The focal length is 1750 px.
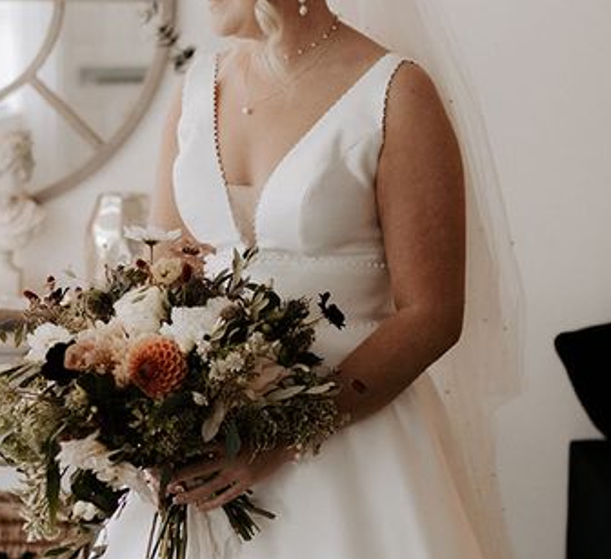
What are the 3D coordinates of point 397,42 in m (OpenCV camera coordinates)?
(0.13, -0.34, 2.54)

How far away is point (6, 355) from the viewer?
12.8 ft

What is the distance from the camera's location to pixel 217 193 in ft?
7.96

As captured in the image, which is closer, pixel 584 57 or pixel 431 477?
pixel 431 477

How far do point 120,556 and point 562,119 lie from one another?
220 cm

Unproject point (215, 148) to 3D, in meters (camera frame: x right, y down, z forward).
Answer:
(-0.13, -0.18, 2.45)

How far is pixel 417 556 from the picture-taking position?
2235mm

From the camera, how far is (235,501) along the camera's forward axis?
221cm

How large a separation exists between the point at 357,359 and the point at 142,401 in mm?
359

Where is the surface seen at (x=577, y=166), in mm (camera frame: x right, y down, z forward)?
(653, -271, 4215)

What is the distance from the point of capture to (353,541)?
223 cm

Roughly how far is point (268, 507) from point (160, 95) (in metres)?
2.09

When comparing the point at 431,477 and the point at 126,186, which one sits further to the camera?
the point at 126,186

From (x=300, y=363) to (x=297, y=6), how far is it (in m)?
0.52

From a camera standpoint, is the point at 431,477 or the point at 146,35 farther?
the point at 146,35

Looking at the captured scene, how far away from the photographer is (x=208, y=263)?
96.8 inches

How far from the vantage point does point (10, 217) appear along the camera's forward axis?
4096 mm

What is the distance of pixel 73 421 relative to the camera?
79.3 inches

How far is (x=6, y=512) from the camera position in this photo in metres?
4.00

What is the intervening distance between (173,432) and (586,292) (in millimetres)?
2401

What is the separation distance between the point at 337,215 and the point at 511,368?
456 mm
